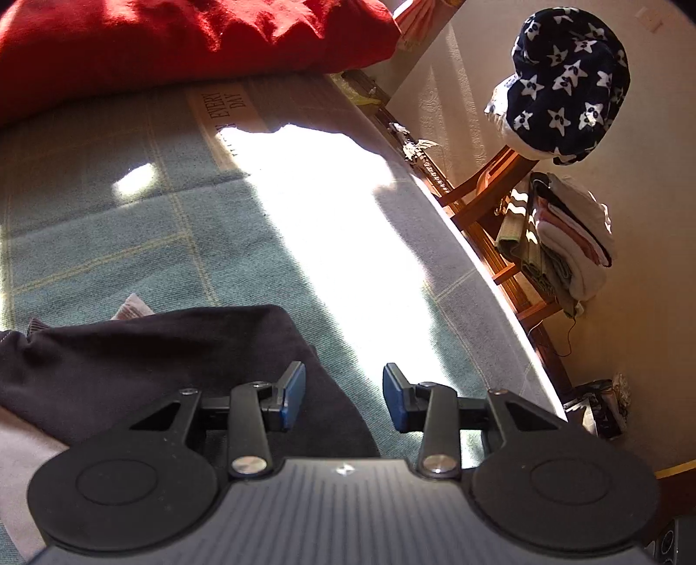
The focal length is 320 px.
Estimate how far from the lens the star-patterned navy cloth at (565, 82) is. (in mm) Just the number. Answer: 417
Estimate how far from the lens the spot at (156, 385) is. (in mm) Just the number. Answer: 150
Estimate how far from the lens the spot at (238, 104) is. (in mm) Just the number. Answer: 321
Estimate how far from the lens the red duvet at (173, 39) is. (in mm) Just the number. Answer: 227
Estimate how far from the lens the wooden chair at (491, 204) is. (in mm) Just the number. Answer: 731
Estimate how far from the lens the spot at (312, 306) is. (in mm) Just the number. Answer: 254
